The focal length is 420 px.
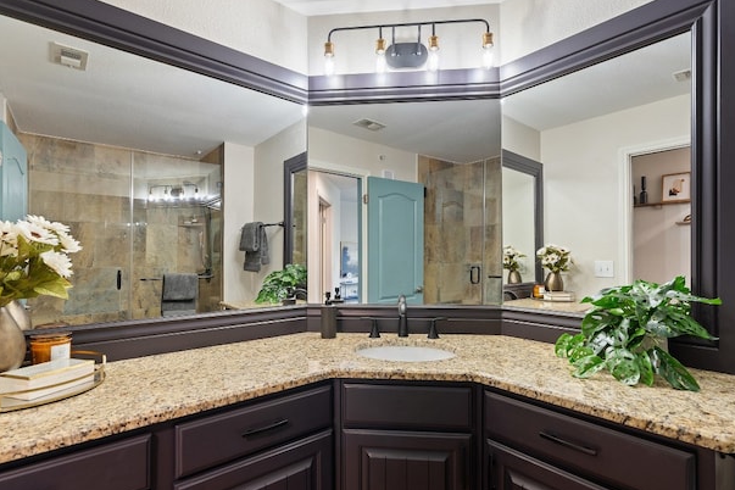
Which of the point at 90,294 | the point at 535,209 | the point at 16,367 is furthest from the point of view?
the point at 535,209

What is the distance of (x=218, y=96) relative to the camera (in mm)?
1941

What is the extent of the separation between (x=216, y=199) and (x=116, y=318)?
626mm

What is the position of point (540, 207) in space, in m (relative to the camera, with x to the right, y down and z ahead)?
(0.83, -0.18, 2.00)

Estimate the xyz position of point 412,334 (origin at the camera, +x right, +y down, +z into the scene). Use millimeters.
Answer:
(227, 451, 2090)

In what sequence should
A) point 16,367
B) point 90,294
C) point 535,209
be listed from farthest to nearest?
1. point 535,209
2. point 90,294
3. point 16,367

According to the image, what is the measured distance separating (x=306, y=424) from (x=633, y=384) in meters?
1.03

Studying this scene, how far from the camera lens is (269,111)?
2105mm

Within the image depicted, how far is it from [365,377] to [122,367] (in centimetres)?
87

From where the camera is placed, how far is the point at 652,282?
5.26 ft

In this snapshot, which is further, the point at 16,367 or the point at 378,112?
the point at 378,112

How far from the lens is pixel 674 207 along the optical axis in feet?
5.09

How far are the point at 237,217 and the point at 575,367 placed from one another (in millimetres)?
1523

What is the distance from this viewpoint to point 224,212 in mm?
1891

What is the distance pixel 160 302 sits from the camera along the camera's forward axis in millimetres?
1704

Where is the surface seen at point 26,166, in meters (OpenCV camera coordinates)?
(-1.17, -0.27, 1.43)

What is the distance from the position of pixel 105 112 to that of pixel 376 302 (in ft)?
4.77

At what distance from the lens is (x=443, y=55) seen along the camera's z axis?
2185 millimetres

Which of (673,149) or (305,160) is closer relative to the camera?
(673,149)

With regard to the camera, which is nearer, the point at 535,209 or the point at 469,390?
the point at 469,390

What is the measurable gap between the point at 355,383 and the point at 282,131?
1331 mm

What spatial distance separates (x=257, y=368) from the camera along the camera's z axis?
147cm

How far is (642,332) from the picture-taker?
1.28 meters
